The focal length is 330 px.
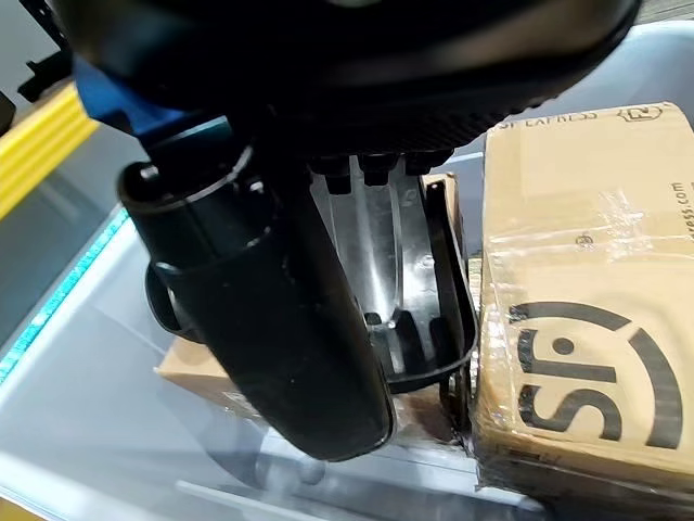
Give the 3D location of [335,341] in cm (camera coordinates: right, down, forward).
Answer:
(-0.2, 1.6, 7.4)

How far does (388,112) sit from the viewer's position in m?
0.053

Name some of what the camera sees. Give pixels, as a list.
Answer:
- printed cardboard box (587,326)

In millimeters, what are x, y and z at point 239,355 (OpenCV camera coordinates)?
(-23, 18, 70)

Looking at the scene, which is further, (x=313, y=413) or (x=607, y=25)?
(x=313, y=413)

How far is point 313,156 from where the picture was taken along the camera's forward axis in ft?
0.214

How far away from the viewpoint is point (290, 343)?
7.0 centimetres

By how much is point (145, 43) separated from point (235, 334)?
1.93 inches

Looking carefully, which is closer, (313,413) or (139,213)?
(139,213)

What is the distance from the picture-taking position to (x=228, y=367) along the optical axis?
0.073 metres

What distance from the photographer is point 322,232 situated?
0.072 metres

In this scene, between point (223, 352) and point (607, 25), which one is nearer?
point (607, 25)

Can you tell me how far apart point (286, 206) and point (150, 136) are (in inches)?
0.96

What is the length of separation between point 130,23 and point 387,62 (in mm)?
33

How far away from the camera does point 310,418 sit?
0.083 meters

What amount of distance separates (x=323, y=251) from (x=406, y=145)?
27 mm

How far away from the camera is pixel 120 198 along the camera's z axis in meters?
0.056

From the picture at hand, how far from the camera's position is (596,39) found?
1.70 inches
